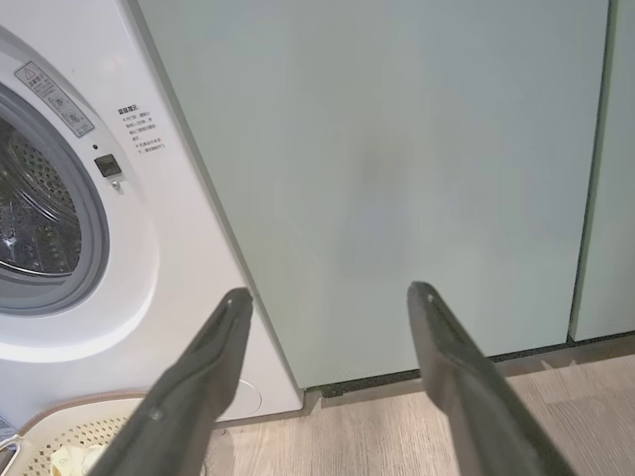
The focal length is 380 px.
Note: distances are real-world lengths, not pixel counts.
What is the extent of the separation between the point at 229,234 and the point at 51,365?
377mm

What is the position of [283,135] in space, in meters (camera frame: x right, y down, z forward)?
(-0.035, -0.104, 0.394)

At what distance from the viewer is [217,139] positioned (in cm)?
39.6

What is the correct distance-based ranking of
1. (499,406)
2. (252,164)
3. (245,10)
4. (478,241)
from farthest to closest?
(478,241), (252,164), (245,10), (499,406)

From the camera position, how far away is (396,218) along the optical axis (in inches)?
17.45

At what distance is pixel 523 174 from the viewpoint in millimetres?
415

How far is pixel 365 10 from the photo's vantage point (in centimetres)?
33.7

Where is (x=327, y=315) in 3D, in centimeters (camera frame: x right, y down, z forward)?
(1.4, 10.8, 52.0)

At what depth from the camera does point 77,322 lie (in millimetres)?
556

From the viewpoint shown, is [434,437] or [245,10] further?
[434,437]

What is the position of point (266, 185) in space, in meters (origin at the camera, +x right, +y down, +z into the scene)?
(-0.055, -0.056, 0.422)

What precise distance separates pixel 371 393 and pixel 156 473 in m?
0.65

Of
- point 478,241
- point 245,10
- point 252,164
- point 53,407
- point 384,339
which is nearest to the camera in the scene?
point 245,10

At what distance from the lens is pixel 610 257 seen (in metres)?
0.47

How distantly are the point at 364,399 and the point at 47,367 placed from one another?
50.7 cm

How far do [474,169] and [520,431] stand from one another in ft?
1.28

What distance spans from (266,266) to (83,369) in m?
0.35

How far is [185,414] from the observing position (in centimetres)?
7.1

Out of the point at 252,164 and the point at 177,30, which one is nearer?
the point at 177,30

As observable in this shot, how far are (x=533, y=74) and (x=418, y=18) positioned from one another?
12.7 centimetres

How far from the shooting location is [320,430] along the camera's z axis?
0.62 m

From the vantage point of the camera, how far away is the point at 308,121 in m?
0.39
